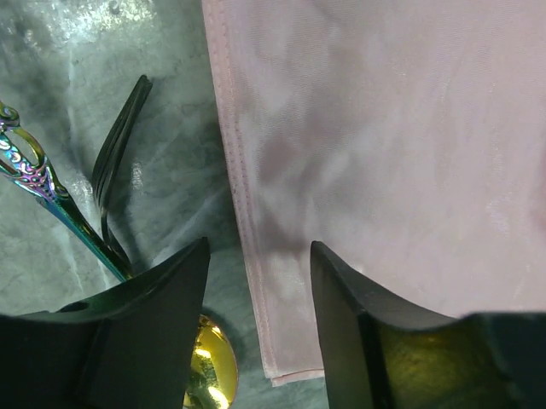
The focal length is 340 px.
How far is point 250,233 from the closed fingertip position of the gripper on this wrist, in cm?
0.8

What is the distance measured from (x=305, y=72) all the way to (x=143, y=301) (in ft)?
0.315

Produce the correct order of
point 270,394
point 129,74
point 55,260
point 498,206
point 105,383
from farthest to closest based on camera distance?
1. point 270,394
2. point 498,206
3. point 55,260
4. point 129,74
5. point 105,383

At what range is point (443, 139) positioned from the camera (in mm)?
148

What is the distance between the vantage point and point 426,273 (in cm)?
18.7

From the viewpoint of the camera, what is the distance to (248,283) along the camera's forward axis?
167 millimetres

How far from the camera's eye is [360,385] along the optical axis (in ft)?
0.219

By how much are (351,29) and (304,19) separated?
0.058 ft

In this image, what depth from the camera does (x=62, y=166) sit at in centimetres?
12.4

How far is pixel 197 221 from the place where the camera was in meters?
0.146

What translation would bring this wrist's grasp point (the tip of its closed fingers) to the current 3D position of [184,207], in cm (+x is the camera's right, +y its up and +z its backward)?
(-3.1, 1.7, 0.8)

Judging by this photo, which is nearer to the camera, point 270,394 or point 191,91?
point 191,91

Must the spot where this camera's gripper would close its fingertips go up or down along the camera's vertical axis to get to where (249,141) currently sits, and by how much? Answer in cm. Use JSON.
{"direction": "up", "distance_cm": 4.3}

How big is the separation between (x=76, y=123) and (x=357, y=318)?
0.374 feet

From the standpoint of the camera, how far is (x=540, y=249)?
19.5cm

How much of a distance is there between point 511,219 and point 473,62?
0.094 meters

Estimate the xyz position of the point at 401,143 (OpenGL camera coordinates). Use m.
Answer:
(0.057, 0.028, -0.145)

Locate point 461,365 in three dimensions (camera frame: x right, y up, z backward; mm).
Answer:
(20, -17, -35)

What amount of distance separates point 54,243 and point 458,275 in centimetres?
20.9

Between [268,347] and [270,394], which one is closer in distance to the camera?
[268,347]

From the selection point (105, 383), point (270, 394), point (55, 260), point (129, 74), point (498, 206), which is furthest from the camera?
point (270, 394)

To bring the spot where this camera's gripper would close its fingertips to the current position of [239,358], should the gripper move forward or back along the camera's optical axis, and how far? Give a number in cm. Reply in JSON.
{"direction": "forward", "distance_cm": 4.4}

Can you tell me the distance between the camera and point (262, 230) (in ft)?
0.506

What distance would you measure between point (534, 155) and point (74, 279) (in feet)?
0.739

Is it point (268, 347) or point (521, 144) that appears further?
point (268, 347)

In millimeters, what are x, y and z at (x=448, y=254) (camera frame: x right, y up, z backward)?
(98, -26, -183)

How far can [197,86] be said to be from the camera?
120 mm
